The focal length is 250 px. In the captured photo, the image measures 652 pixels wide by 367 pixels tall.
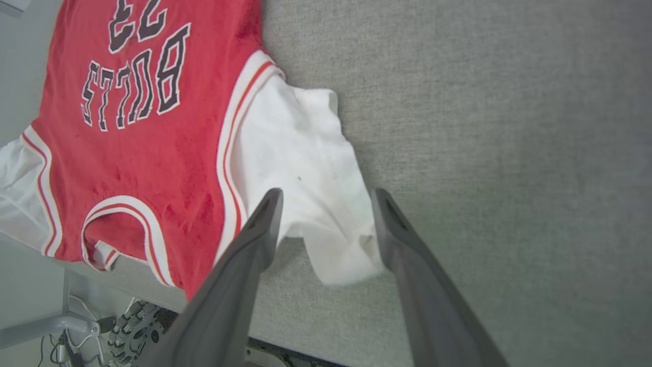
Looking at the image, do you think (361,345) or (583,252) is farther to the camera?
(361,345)

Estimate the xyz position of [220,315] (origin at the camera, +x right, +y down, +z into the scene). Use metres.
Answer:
(-0.026, 0.033, 0.060)

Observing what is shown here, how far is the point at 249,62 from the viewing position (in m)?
0.154

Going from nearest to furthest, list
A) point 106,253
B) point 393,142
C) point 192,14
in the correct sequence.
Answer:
point 393,142
point 192,14
point 106,253

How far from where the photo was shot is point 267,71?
0.146 meters

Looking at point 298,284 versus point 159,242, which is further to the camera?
point 159,242

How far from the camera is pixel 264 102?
14.7 centimetres

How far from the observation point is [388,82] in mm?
127

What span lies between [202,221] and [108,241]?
0.126 meters

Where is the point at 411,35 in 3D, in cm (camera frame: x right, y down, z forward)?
(4.4, -7.3, 12.3)

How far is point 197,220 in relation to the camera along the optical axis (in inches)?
6.73

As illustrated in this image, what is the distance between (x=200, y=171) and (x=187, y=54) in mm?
89

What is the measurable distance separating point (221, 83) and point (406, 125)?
12.3cm

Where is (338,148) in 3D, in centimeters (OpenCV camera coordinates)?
(0.8, -1.7, 13.1)

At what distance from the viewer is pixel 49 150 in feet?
0.881

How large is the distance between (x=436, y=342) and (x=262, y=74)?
5.91 inches

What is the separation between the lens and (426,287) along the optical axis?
0.218 feet

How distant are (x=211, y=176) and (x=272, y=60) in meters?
0.085

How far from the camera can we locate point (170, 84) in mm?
185

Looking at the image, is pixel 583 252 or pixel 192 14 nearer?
pixel 583 252

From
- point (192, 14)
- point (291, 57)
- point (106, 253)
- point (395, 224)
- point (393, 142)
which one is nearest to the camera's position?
point (395, 224)

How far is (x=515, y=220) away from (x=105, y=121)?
0.317 metres

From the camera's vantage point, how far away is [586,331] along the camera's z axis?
0.312 feet
